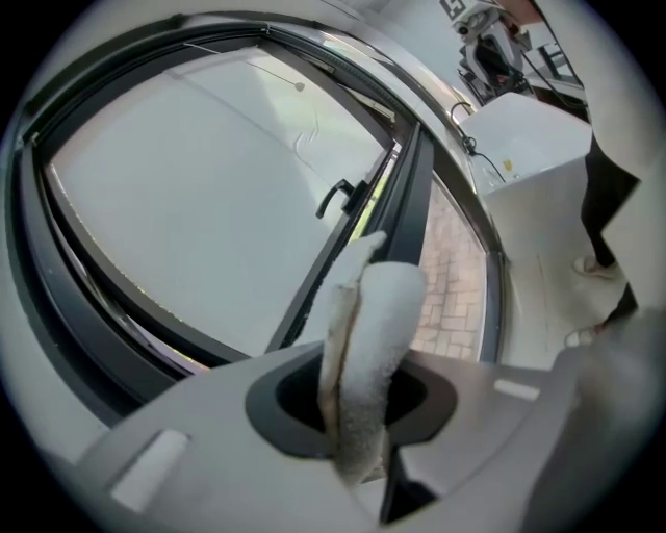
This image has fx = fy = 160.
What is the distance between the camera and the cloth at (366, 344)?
3 inches

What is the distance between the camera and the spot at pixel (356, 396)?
3 inches

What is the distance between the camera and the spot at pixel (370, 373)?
3 inches

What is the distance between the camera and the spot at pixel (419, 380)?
2 inches

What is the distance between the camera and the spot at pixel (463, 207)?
25 inches

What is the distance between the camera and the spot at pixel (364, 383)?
3 inches

